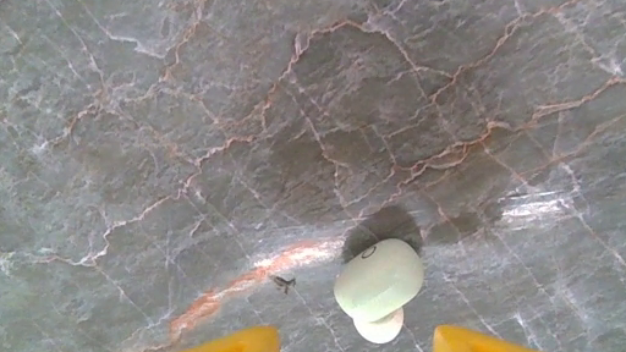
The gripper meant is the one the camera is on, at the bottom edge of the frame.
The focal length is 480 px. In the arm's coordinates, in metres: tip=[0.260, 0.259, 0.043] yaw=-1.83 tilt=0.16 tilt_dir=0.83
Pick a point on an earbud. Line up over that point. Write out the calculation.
Earbud: pixel (379, 289)
Spot straight below the gripper: (365, 302)
Error right in the picture ≈ 0.003 m
Error up in the picture ≈ 0.003 m
Picture right, in the arm's axes = (cos(yaw), sin(yaw)) = (cos(-1.83), sin(-1.83)) = (-0.256, -0.967)
Picture up, in the arm's axes = (-sin(yaw), cos(yaw)) = (0.967, -0.256)
Move = error right · picture right + error up · picture up = 0.003 · (-0.256, -0.967) + 0.003 · (0.967, -0.256) = (0.002, -0.004) m
Goal = tip + move = (0.260, 0.259) + (0.002, -0.004) = (0.262, 0.255) m
Distance to move = √(0.002² + (-0.004)²) = 0.004 m
Lined up to begin with (within 0.02 m)? 0.004 < 0.02, so yes
